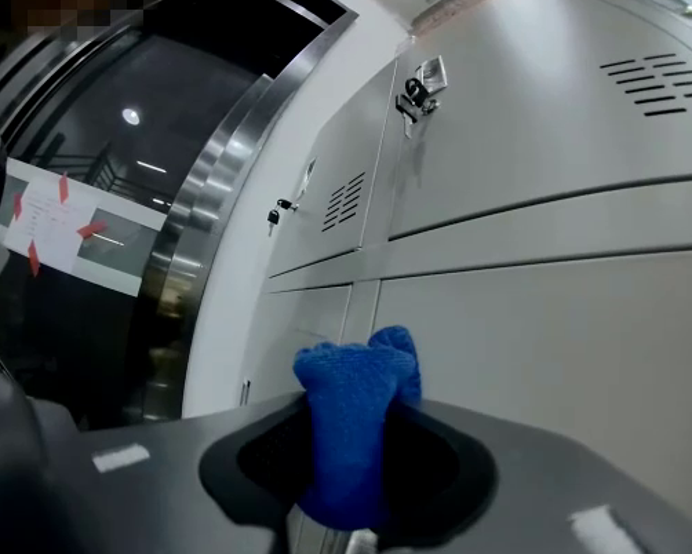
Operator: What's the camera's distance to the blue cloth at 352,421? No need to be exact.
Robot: 81 mm, roughly.
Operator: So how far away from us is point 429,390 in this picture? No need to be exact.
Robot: The camera is 90 mm from point 429,390.
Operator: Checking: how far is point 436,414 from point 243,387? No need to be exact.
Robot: Roughly 338 mm.
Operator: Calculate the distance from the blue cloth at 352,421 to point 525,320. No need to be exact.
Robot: My estimate is 86 mm.
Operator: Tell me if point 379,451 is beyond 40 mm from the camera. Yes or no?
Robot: Yes.
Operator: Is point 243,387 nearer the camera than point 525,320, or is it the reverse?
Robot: Point 525,320 is in front.
